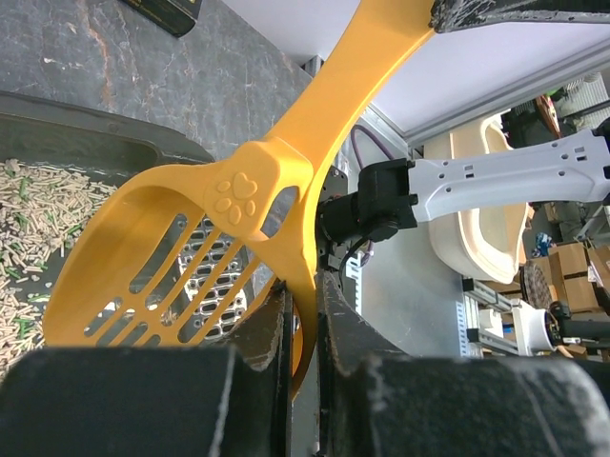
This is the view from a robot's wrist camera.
> What lateral correction lines the TCP up with the yellow litter scoop (centimetres)? A rough figure will do. Return JSON. Count left as positive.
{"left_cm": 2}
> What lateral correction lines the TCP up with the box located at (x=176, y=16) (centimetres)? A rough figure will do. Return JSON. Use signs: + is left.
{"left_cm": 14}
> Estimate how much forward motion is left before the fingertips draw even with the box located at (x=176, y=16). Answer in centimetres. A rough figure will do. Return JSON.
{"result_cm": 36}
> If I'm looking through this camera, how far away is the yellow litter scoop (centimetres)? A rough figure will do. Return JSON.
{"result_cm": 11}
